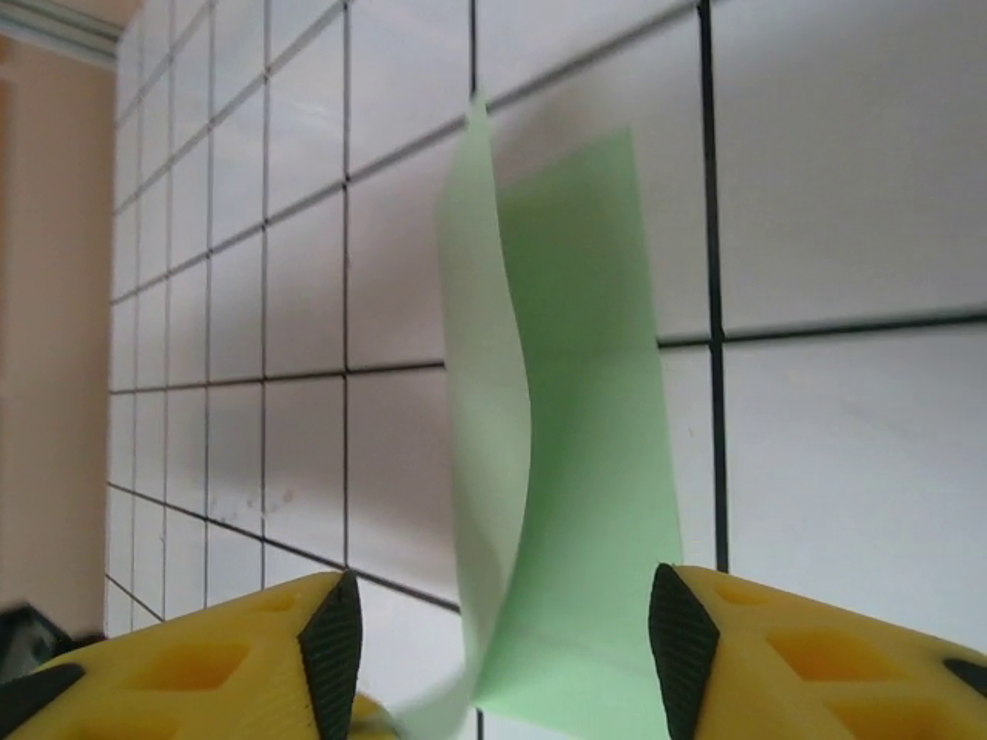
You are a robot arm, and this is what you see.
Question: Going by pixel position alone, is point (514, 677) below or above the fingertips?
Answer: Point (514, 677) appears below the fingertips in the image.

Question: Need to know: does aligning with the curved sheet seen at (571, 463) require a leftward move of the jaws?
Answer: nope

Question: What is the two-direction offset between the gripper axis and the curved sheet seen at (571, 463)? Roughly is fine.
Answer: It's 0.02 meters to the right and 0.05 meters down.

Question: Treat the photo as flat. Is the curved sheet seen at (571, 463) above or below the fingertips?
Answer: In the photo, the curved sheet seen at (571, 463) is above the fingertips.

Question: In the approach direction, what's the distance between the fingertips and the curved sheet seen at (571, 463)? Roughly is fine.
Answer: Something like 0.10 meters.

